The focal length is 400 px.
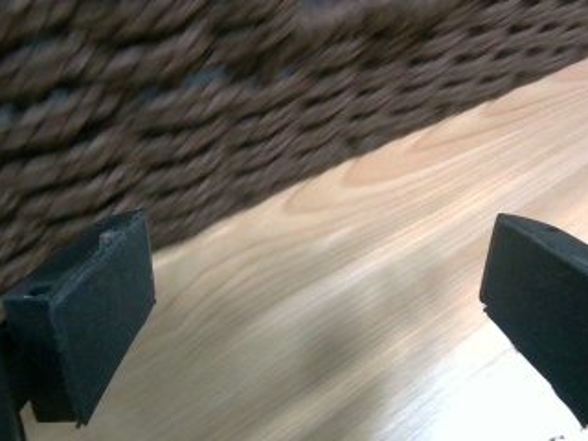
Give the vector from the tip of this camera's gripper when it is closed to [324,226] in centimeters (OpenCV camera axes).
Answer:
(0.5, -0.4, 3.5)

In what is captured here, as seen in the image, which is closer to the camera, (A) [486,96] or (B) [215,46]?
(B) [215,46]

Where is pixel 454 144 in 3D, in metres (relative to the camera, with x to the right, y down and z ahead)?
(0.072, -0.034, 0.181)

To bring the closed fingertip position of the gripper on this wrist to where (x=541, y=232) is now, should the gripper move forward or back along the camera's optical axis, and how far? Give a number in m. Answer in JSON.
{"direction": "back", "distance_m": 0.028}

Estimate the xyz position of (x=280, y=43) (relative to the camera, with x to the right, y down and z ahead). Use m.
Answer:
(-0.004, -0.046, 0.102)

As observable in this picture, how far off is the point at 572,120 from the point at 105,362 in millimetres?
227

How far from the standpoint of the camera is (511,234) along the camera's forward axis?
0.289ft

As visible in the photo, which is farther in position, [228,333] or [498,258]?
[228,333]

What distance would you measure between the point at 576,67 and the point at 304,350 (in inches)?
8.91

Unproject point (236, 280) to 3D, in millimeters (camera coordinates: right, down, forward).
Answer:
(-19, 20, 132)

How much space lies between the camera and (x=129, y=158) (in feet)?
0.342

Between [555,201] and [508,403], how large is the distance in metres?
0.090

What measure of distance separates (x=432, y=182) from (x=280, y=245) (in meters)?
0.071

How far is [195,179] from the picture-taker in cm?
12.3

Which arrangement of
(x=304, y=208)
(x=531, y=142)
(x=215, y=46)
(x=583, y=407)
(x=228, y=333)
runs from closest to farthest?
(x=583, y=407) → (x=215, y=46) → (x=228, y=333) → (x=304, y=208) → (x=531, y=142)

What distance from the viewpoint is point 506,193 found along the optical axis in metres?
0.166

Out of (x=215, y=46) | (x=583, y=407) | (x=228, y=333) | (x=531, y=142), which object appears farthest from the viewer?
(x=531, y=142)

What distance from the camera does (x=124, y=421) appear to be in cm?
10.5

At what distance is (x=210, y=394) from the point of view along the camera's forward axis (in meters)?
0.112

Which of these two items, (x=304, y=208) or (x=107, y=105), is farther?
(x=304, y=208)

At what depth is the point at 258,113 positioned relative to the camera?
11.7cm

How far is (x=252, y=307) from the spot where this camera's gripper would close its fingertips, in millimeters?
33

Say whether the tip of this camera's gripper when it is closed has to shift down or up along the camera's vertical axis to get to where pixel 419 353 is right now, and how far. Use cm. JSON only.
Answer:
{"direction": "down", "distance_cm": 3.5}

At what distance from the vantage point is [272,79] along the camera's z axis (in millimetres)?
110

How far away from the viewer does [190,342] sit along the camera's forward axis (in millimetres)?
119

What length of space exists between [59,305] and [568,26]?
0.227m

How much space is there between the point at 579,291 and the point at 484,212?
9.3 cm
